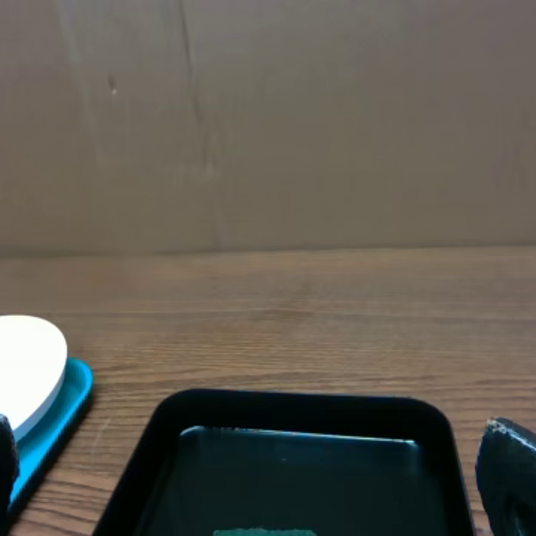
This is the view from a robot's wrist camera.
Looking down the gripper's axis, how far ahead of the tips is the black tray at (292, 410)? 18.8cm.
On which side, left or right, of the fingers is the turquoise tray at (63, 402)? Left.
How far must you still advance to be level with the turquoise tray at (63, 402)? 23.5cm.
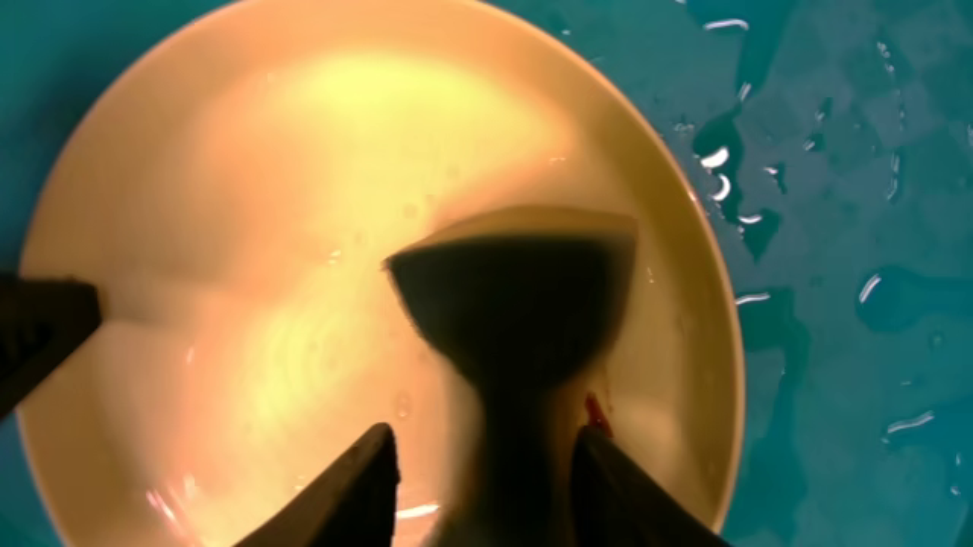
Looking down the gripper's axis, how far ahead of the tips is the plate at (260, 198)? 6.4cm.
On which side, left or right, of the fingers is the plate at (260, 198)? Left.
